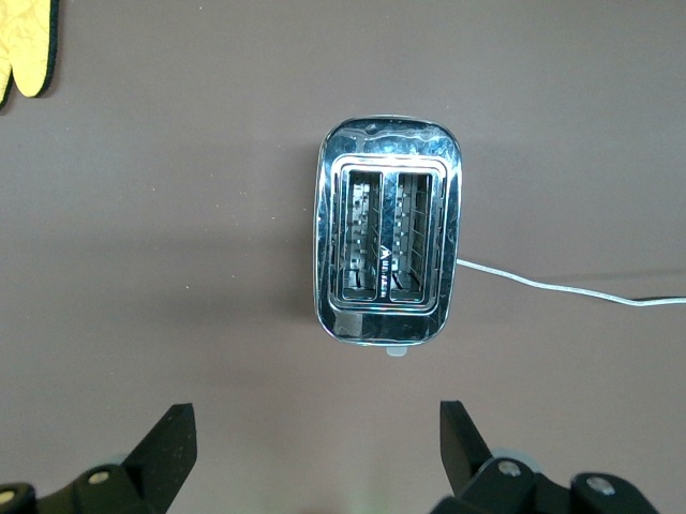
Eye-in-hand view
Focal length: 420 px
> Give me the depth of the toaster at 386,252. Use mm.
I'd say 444 millimetres.
> distance from the toaster at 386,252 to pixel 515,431 (mm)?
My estimate is 438 millimetres.
> whats closer to the camera pixel 655,447 or pixel 467,442
Pixel 467,442 is nearer.
> Distance of pixel 515,431 from the lens (mm)?
Maybe 675 millimetres.
> Any idea how far pixel 467,442 is from pixel 607,251 (mm)?
~624 millimetres
> Can you tell how far pixel 607,251 is from the camera (mm)?
624 millimetres or so.
> How far back from the lens is pixel 76,399 (mm)?
667 millimetres or so.
